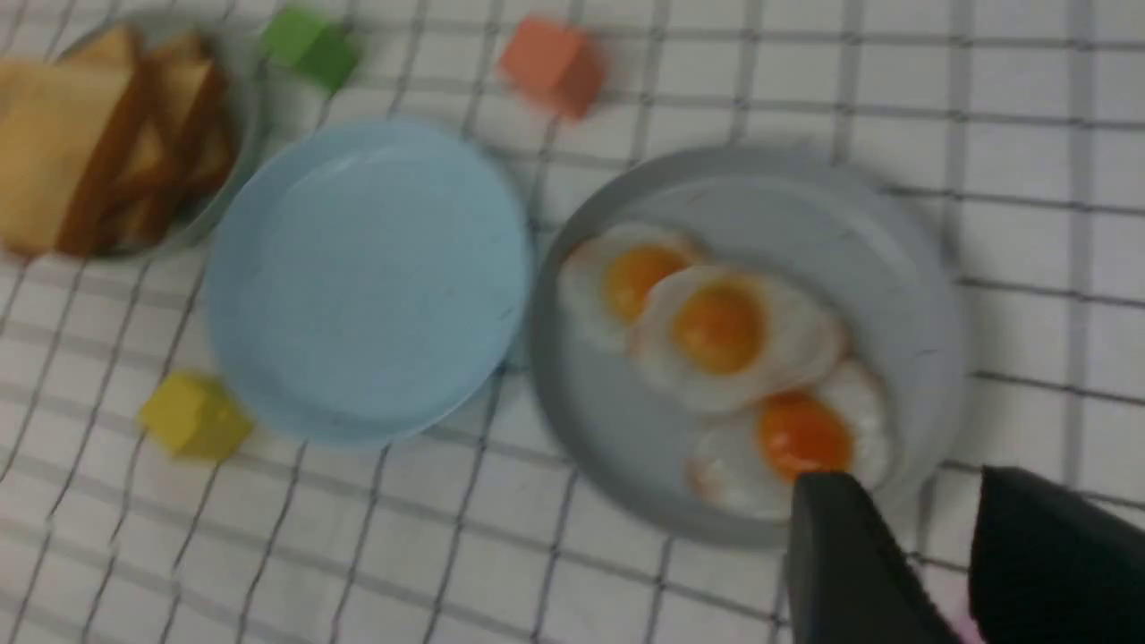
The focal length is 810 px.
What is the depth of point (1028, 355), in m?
0.326
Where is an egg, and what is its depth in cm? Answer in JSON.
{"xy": [737, 338], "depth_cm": 34.2}
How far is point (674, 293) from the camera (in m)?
0.360
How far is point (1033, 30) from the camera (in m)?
0.365
